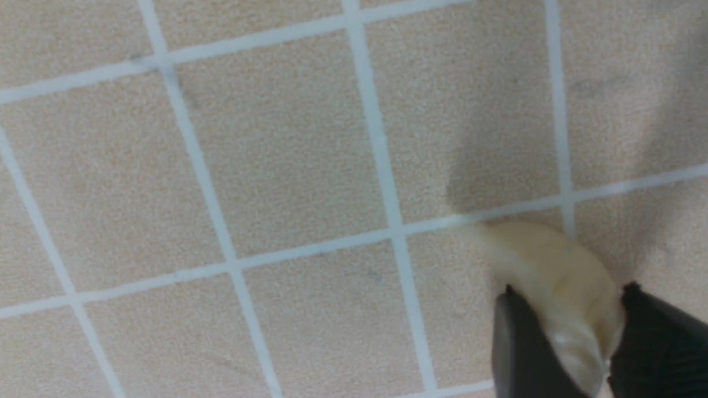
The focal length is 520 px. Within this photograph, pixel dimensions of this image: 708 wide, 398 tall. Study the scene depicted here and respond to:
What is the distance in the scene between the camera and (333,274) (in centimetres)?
12.7

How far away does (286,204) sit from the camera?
121 mm

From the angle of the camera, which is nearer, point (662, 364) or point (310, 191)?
point (662, 364)

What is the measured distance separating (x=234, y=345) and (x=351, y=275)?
0.036m

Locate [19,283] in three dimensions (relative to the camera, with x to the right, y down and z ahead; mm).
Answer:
(-80, 20, 127)

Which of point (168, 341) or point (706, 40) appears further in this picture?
point (168, 341)

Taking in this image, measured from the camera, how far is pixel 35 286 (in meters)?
0.127

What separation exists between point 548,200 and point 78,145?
0.108m

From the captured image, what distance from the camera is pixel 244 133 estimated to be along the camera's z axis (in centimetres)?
11.6

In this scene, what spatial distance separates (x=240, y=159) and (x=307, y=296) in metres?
0.038

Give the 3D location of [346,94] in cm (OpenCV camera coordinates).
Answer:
(-0.2, -2.3, 11.4)

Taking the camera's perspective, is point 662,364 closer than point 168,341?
Yes

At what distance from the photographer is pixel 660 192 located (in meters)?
0.122

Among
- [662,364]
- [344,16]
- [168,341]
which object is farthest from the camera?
[168,341]

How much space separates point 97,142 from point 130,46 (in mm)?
23

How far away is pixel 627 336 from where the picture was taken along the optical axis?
0.102 metres

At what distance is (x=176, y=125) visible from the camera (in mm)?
115

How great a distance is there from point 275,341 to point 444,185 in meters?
0.059

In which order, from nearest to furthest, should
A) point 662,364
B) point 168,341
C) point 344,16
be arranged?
point 662,364 → point 344,16 → point 168,341

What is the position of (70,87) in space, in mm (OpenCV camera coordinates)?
(-60, -24, 113)

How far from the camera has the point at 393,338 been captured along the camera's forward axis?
5.24 inches

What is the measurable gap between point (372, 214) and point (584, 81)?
5.6 centimetres

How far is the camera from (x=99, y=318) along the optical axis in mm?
130
